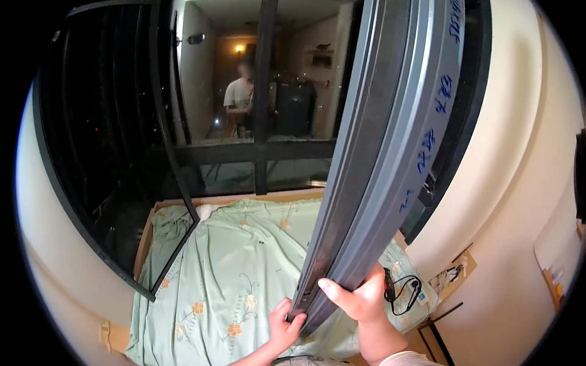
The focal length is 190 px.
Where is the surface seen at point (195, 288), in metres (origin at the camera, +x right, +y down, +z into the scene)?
(-0.478, 0.498, 0.625)

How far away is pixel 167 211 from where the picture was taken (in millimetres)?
914

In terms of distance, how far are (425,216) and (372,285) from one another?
80.0 cm

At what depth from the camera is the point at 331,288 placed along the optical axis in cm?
19.4

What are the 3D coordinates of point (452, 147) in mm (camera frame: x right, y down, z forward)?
(649, -128, 620)

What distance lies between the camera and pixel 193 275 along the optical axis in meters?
0.676

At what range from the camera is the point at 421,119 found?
0.102 metres

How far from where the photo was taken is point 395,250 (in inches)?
36.15

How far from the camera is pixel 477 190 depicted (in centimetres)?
51.5

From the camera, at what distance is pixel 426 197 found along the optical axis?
79.4 centimetres

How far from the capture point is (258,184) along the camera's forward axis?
1.090 metres

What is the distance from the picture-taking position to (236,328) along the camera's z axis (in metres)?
0.531

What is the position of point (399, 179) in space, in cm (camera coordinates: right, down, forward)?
(7.0, 0.2, 12.4)
